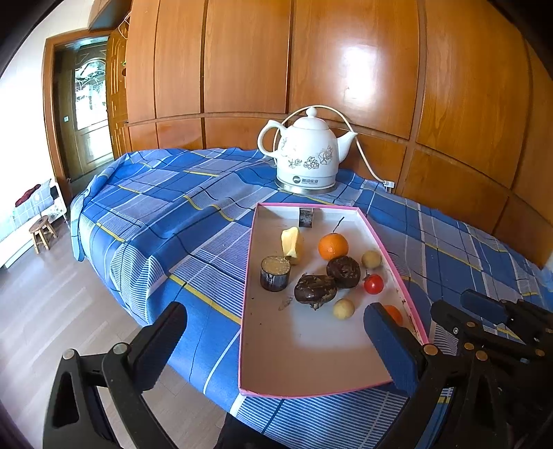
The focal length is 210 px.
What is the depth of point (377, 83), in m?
0.400
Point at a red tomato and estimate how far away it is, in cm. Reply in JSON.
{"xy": [373, 284], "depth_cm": 23.4}
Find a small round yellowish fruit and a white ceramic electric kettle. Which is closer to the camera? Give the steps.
Small round yellowish fruit: pixel (344, 307), depth ≈ 20.8 cm
White ceramic electric kettle: pixel (308, 155), depth ≈ 41.9 cm
Depths: 20.8 < 41.9
Closer: small round yellowish fruit
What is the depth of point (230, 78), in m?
0.580
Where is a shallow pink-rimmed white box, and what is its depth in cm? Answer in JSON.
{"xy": [296, 351], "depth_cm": 18.7}
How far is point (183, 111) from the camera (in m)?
0.745
